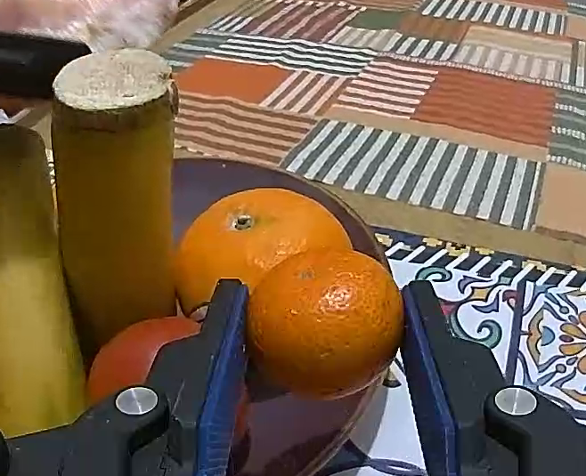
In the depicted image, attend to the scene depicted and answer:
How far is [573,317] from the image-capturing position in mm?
204

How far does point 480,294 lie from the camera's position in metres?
0.221

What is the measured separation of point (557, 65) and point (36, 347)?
2.804 ft

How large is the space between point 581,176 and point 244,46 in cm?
59.9

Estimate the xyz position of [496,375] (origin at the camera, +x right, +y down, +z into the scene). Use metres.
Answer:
(0.034, 0.024, 0.088)

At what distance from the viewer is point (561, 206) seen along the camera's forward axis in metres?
0.528

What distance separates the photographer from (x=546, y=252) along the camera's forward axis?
48.5 cm

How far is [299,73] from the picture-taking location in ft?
2.652

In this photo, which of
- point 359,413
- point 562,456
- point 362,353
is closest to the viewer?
point 562,456

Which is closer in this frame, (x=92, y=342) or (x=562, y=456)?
(x=562, y=456)

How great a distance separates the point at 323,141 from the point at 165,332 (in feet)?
1.751

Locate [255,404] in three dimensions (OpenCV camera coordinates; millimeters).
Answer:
(-13, 57, 182)

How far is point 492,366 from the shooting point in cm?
8.9

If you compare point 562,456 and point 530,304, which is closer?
point 562,456

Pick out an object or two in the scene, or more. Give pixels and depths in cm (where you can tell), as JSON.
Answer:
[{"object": "red fruit", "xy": [140, 359]}, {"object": "small mandarin", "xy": [327, 318], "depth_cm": 10.5}]

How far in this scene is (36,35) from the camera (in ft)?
0.455

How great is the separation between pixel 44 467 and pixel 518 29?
1007mm

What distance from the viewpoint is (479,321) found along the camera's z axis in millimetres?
211
